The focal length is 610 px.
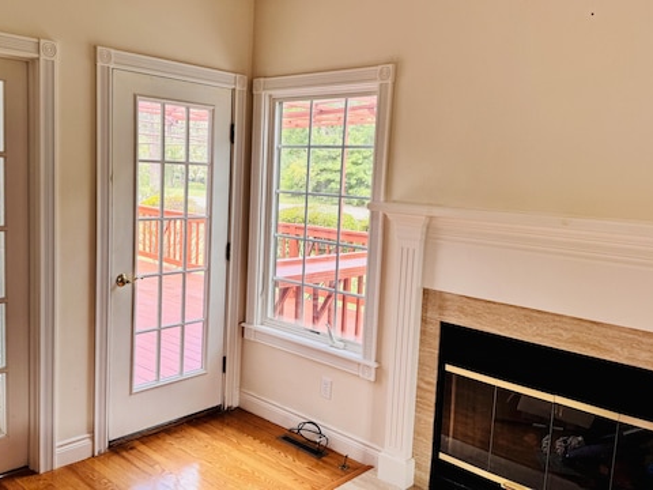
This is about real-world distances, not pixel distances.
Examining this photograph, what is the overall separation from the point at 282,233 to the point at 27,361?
1514mm

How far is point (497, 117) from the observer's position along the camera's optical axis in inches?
103

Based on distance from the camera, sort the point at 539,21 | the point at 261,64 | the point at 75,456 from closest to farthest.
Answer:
the point at 539,21, the point at 75,456, the point at 261,64

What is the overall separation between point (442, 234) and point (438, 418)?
2.86 ft

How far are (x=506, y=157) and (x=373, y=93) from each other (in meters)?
0.80

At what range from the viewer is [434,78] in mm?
2797

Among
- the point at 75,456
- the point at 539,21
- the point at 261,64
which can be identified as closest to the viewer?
the point at 539,21

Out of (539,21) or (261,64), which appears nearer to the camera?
(539,21)

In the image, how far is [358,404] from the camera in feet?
10.5

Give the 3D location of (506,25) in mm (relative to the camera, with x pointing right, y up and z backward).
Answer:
(747, 913, -2574)

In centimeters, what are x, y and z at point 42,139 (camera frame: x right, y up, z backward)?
(-128, 48, -268)

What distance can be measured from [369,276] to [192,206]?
3.56ft

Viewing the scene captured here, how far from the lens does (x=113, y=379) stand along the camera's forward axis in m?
3.13

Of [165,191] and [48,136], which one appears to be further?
[165,191]

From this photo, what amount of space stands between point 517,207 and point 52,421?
237cm

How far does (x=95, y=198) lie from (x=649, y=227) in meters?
2.37

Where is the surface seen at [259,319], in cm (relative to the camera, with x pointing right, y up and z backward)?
(-41, -45, -368)

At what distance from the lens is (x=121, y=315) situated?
312 centimetres

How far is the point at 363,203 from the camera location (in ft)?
10.4

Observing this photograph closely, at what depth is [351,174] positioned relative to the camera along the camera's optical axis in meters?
3.20

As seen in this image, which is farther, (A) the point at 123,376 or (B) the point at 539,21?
(A) the point at 123,376

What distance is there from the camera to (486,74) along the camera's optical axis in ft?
8.66

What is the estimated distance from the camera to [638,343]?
229cm
